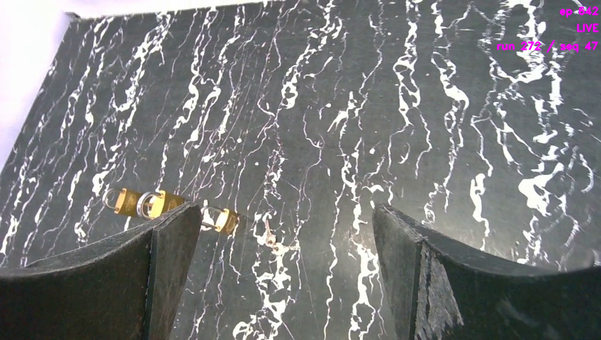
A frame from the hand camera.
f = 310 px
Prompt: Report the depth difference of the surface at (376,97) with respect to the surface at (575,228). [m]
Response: 0.105 meters

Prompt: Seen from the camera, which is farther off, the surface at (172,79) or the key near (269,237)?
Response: the surface at (172,79)

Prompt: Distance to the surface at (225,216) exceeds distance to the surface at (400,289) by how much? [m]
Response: 0.276 meters

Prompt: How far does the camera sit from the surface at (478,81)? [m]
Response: 0.368 meters

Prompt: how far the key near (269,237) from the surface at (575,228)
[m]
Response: 0.320 meters

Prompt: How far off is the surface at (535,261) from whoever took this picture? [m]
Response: 0.297 meters

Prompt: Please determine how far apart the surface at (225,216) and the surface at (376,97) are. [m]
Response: 0.247 meters

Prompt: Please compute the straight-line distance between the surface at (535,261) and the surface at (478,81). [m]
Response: 0.210 meters

